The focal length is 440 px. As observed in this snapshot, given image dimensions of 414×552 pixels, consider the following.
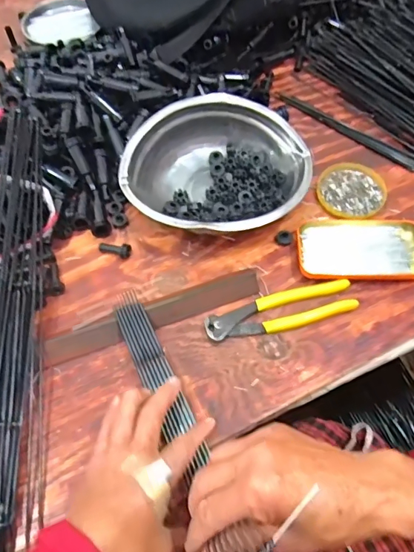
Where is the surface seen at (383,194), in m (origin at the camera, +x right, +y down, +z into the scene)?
(0.224, -0.103, 0.562)

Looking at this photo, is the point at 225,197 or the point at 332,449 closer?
the point at 332,449

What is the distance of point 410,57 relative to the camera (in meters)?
0.63

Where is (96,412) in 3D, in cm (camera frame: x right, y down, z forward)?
(-11.0, 13.6, 44.2)

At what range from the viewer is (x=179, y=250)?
534 mm

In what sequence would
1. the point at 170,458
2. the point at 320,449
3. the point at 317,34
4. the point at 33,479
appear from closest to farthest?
the point at 320,449, the point at 170,458, the point at 33,479, the point at 317,34

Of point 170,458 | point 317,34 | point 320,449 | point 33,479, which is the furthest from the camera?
point 317,34

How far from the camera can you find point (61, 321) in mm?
480

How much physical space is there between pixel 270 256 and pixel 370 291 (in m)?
0.12

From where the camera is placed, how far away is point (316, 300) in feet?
1.63

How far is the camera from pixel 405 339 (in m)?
0.49

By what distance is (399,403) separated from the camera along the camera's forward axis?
1.05m

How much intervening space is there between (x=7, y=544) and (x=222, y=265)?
1.112 ft

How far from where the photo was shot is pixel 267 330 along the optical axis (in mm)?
469

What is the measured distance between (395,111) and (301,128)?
134mm

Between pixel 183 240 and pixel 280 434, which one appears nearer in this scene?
pixel 280 434

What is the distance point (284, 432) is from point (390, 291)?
254 mm

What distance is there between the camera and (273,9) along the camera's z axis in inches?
25.35

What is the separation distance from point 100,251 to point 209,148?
0.20 meters

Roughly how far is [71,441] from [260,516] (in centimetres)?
22.1

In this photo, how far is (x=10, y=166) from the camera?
53.2 centimetres

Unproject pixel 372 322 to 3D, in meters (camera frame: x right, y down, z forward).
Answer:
(0.179, 0.050, 0.480)

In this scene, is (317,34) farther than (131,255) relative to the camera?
Yes
